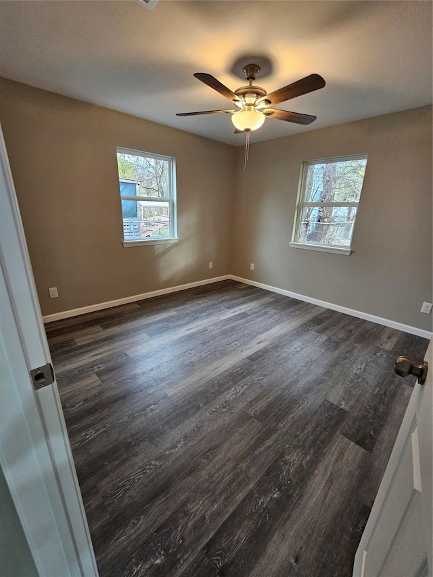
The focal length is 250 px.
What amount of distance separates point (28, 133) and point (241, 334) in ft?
9.75

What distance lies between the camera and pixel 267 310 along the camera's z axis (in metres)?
3.46

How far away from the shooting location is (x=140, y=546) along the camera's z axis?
3.40 feet

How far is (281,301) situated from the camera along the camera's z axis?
3811mm

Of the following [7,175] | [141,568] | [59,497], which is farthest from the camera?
[141,568]

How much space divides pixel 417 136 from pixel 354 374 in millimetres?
2538

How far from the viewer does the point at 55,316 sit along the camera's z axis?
2957 millimetres

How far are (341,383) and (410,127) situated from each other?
9.00ft

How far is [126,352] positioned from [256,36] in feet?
8.72

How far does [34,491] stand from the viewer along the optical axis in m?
0.56

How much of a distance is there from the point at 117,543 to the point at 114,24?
279cm

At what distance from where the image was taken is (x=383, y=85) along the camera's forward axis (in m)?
2.12

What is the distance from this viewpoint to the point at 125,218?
331 centimetres

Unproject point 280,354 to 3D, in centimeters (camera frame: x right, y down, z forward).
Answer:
(63, 65, 243)

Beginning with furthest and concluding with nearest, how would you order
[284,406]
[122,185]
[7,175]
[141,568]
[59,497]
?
1. [122,185]
2. [284,406]
3. [141,568]
4. [59,497]
5. [7,175]

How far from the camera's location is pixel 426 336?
278 cm

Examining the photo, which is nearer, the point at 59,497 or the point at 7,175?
the point at 7,175

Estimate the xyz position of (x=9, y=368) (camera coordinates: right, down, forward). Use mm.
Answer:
(-410, 158, 485)

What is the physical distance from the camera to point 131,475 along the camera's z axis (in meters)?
1.31

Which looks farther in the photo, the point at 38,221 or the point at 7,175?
the point at 38,221

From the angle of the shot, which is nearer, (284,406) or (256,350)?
(284,406)

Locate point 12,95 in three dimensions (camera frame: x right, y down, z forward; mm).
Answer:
(-1874, -1778, 2252)

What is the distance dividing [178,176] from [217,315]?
7.03 feet
